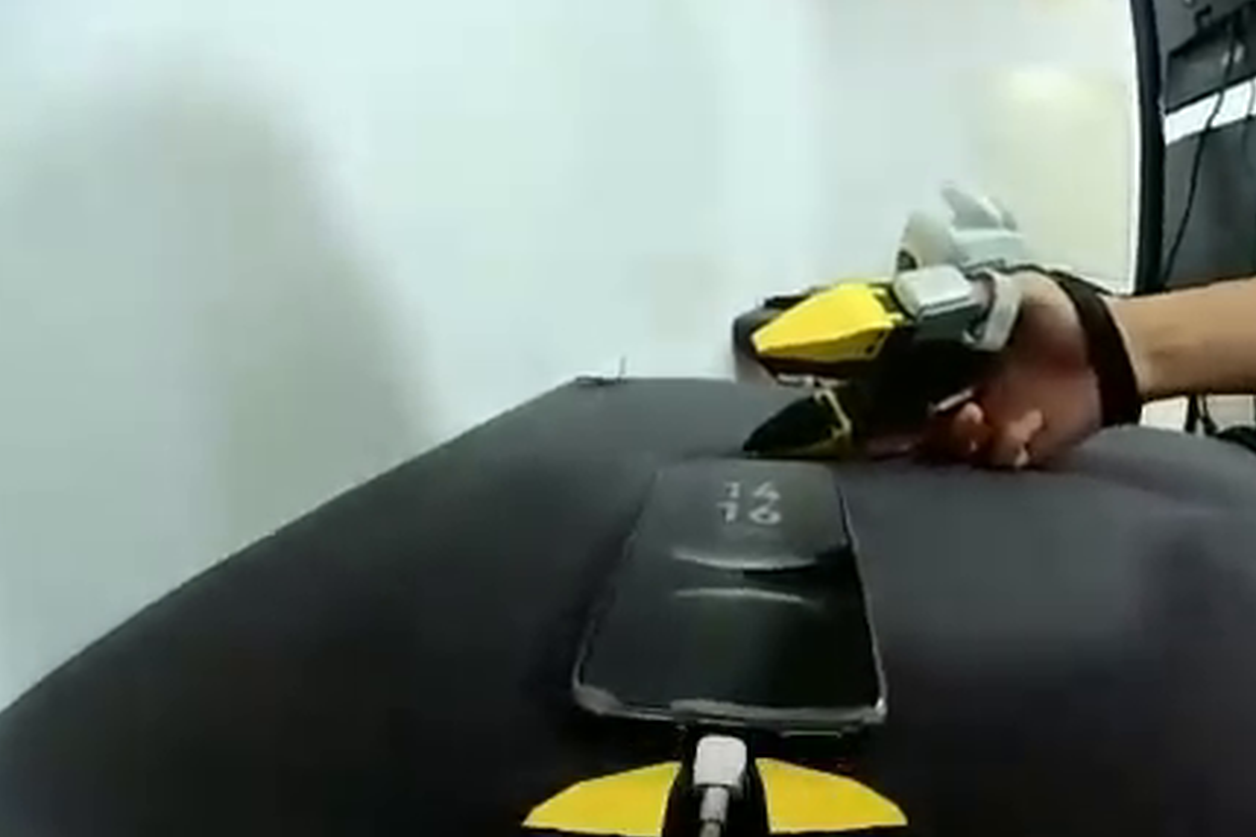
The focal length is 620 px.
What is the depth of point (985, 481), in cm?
28.9
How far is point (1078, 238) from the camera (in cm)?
167.8
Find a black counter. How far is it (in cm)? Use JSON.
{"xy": [259, 695], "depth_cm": 13.2}
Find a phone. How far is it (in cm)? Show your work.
Pixel: (736, 592)
Edge pixels: (606, 587), (866, 601)
Span in pixels = √((866 − 606)² + (601 − 587)²) = 260 px
Actual span ≈ 7.7 cm
Distance from the camera = focal length × actual span ÷ span in pixels = 620 × 7.7 ÷ 260 = 18.4 cm
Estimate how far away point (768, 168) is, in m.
1.099
